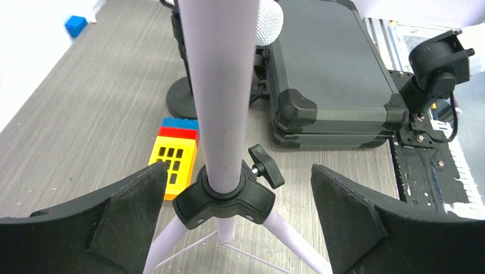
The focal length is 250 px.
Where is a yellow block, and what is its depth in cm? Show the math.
Position in the image: (174, 151)
Opposite edges: (164, 199), (176, 138)
Span in the image = sqrt((176 - 164)**2 + (199 - 138)**2) = 62 px
Real span ~ 9.8 cm
Depth = focal length * real span / span in the image = 250 * 9.8 / 62 = 39.5 cm
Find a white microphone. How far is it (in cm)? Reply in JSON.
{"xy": [270, 14], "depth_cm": 22.0}
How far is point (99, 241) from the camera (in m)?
0.080
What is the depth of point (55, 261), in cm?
6.2
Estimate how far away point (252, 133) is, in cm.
46.2
